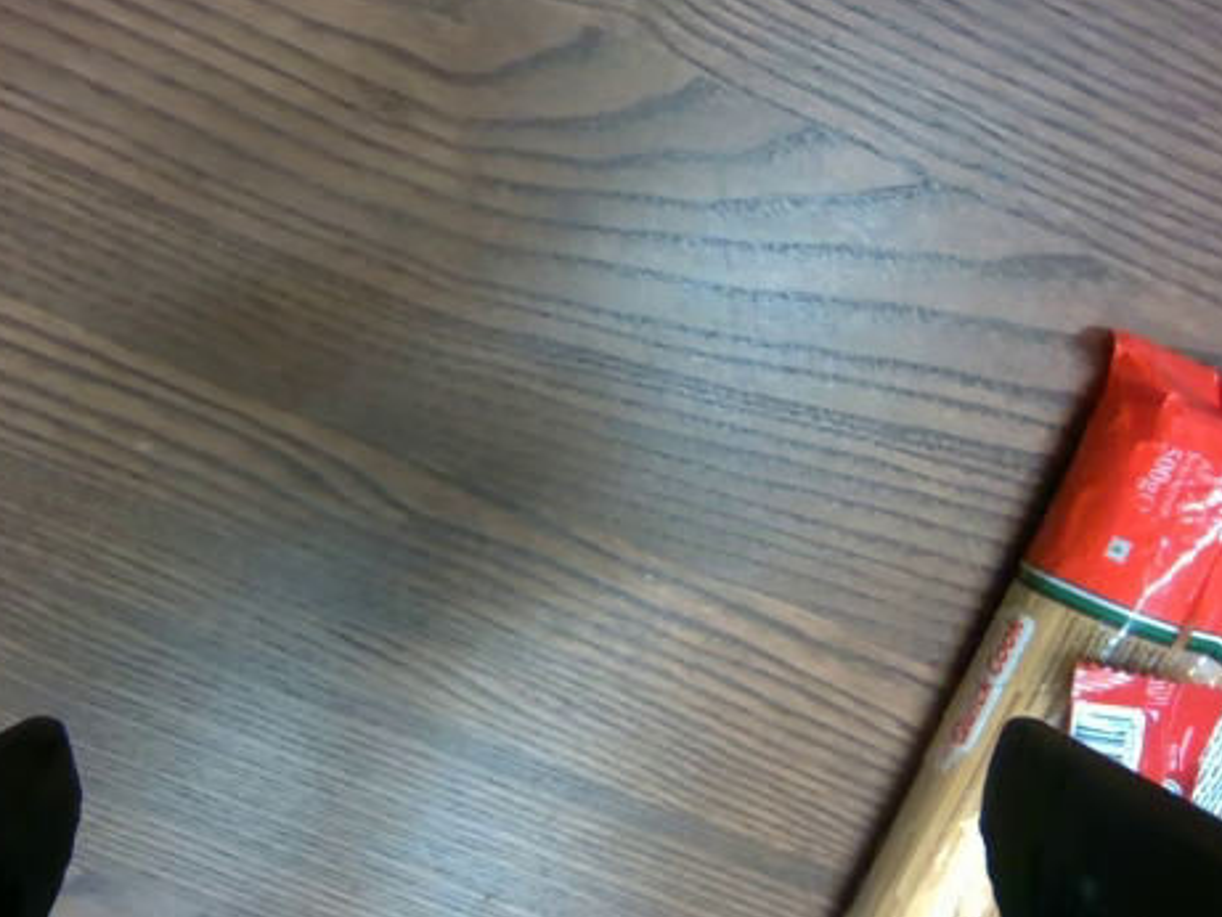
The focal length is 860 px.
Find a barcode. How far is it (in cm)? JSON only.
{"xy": [1106, 724], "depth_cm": 21.4}
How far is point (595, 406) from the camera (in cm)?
23.5
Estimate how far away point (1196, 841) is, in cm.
6.5
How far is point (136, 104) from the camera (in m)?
0.219
